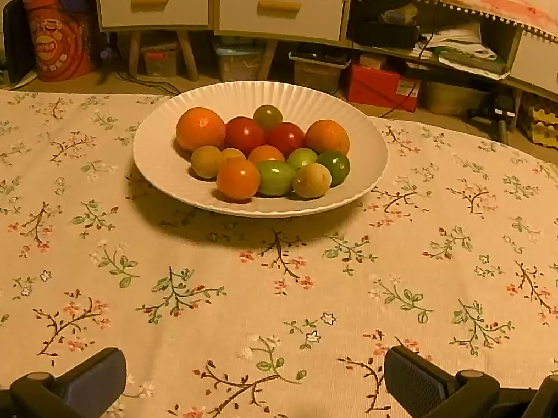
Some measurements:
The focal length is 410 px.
**Question:** Is a large orange in the frame? True or false?
**Answer:** true

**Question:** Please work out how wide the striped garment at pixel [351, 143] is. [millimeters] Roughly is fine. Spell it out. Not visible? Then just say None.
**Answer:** None

